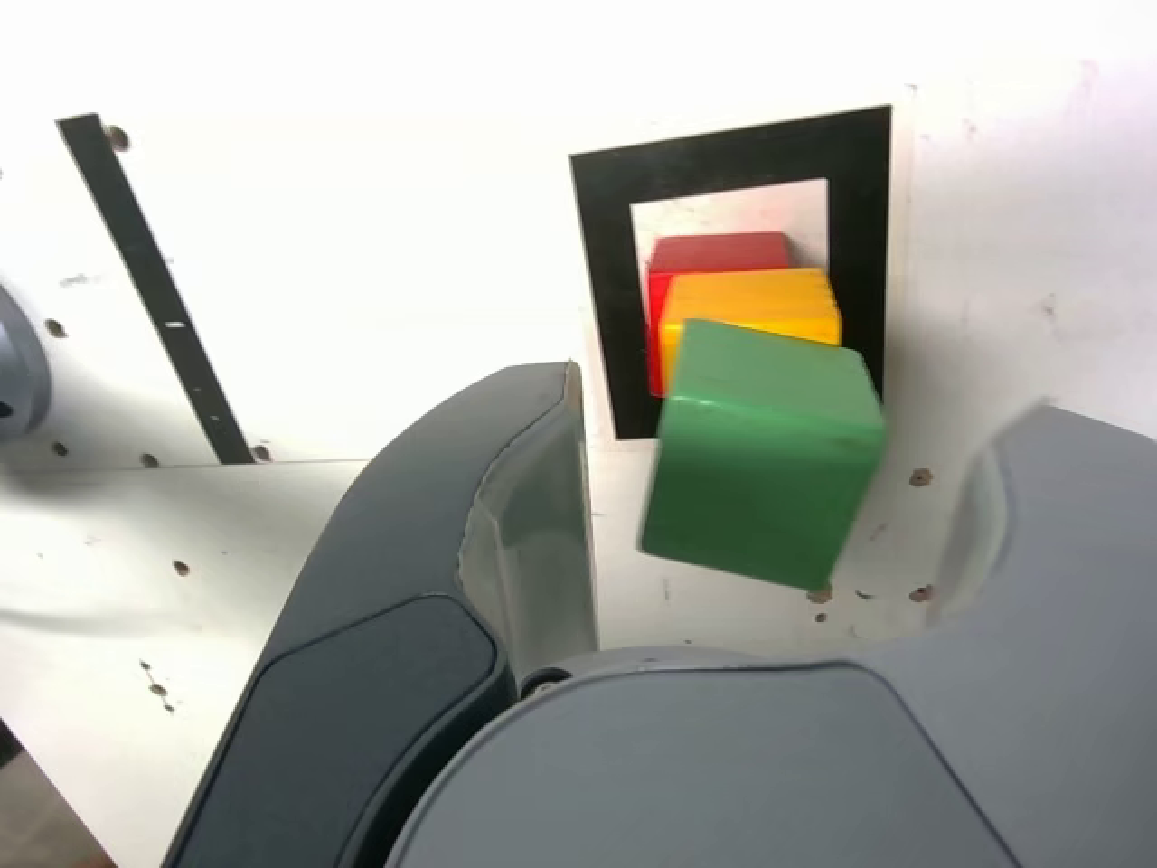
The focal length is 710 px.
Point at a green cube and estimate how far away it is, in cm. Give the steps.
Position in the image: (772, 420)
Edges: (660, 431), (870, 479)
Size in pixels = √((870 - 660)² + (479 - 431)²) = 215 px
Physical size ≈ 3.7 cm
Distance = focal length · physical size / size in pixels = 710 · 3.7 / 215 = 12.2 cm
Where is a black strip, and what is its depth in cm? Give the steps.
Position in the image: (98, 163)
Edges: (76, 117), (233, 463)
Size in pixels = √((233 - 76)² + (463 - 117)²) = 380 px
Physical size ≈ 14.8 cm
Distance = focal length · physical size / size in pixels = 710 · 14.8 / 380 = 27.7 cm
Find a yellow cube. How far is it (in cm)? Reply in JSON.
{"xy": [789, 302], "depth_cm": 16.4}
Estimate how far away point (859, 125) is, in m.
0.206
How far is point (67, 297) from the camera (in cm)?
29.8
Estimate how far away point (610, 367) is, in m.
0.262
